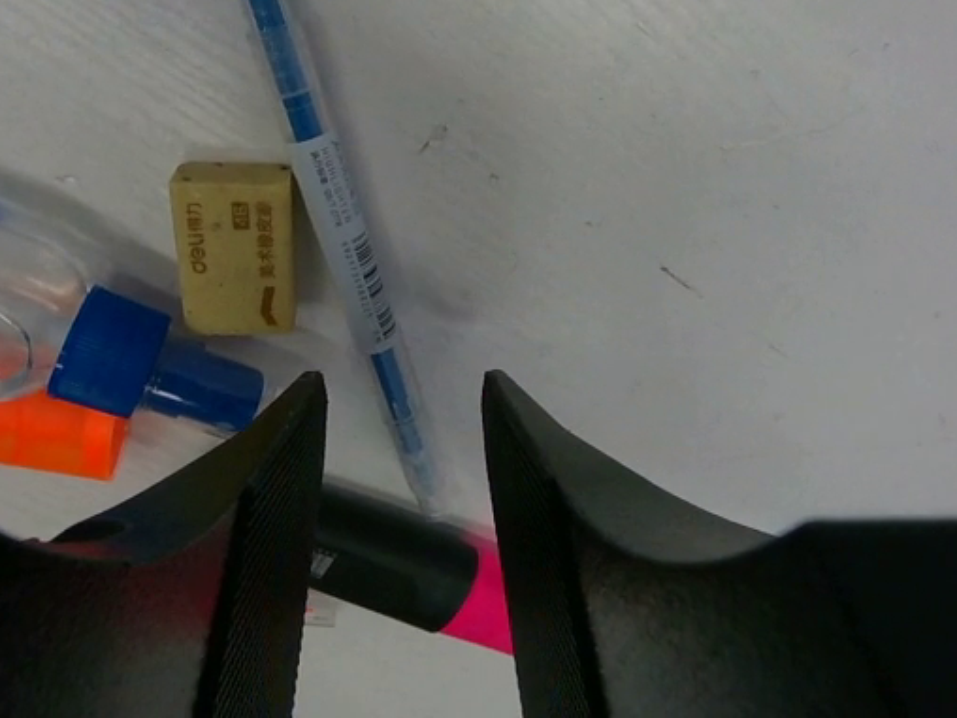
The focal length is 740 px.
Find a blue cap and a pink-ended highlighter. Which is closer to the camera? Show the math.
Blue cap: at (110, 351), depth ≈ 13.6 cm
Pink-ended highlighter: at (424, 566), depth ≈ 18.3 cm
Comparison: 13.6 < 18.3
Closer: blue cap
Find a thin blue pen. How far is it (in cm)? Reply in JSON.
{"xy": [311, 161], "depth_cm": 13.9}
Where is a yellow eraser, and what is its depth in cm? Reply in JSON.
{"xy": [236, 247], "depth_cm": 14.0}
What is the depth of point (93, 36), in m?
0.131
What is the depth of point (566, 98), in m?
0.143
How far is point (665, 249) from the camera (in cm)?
16.0
